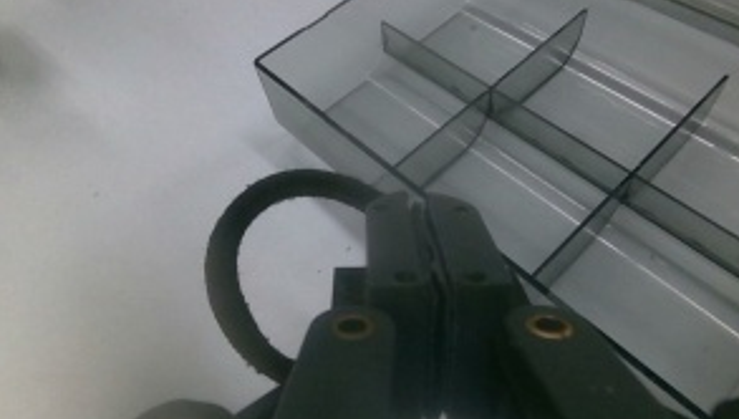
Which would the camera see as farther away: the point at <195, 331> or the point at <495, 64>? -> the point at <495, 64>
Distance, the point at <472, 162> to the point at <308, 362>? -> 6.3 in
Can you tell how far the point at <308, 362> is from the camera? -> 2.5 in
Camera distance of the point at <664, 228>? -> 7.1 in
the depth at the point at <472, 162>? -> 8.4 in
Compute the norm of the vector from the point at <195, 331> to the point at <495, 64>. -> 6.5 in
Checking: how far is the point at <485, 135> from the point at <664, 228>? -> 2.8 in
